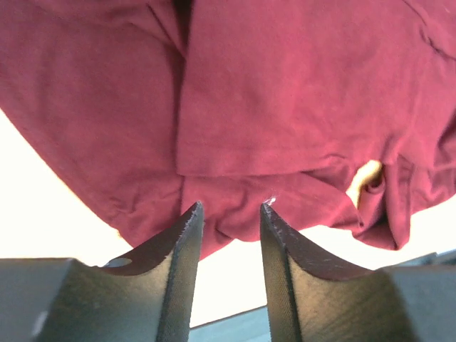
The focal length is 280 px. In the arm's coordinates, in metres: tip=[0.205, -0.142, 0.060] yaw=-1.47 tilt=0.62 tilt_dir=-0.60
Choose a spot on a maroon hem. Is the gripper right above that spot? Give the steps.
Maroon hem: pixel (242, 162)
Going straight down, the gripper lands at: (202, 178)
Offset right in the image ~ 0.026 m
Offset up in the image ~ 0.010 m
Image right, in the arm's axes = (cos(yaw), sin(yaw)) = (cos(-1.47), sin(-1.47)) = (0.101, -0.995)
Image up, in the arm's axes = (-sin(yaw), cos(yaw)) = (0.995, 0.101)
Move = offset right * image right + offset up * image up = 0.026 * (0.101, -0.995) + 0.010 * (0.995, 0.101) = (0.013, -0.025) m
Target = tip + move = (0.205, -0.142) + (0.013, -0.025) = (0.218, -0.167) m
Distance to move = sqrt(0.013**2 + (-0.025)**2) = 0.028 m
Lined up (within 0.02 m)? 0.028 >= 0.02, so no
